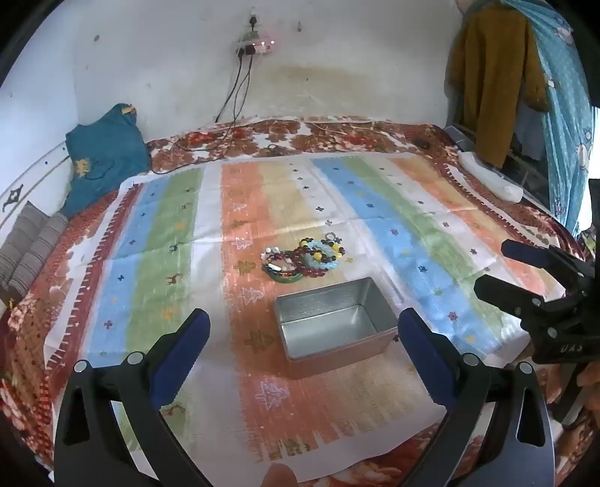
- Which is nearest the camera out of the floral blanket at 338,135 and the point at 158,240? Answer in JSON.
- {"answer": "point at 158,240"}
- I want to know how far pixel 465,85 is from the camera. Give it in mm. Answer in JSON.
- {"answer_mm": 756}
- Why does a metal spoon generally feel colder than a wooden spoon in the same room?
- Metal conducts heat away from the hand more quickly than wood does.
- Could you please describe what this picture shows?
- The picture shows a rectangular metal container and a small pile of beaded jewellery on a colourful striped cloth, with dark gripper jaws in the foreground and a pale wall behind.
- How far is pixel 167,312 from where the picture was taken (mm)? Answer in JSON.
- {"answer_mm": 318}
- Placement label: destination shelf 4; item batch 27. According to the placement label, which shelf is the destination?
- Shelf 4
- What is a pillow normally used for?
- A pillow is normally used to support the head while a person rests or sleeps.
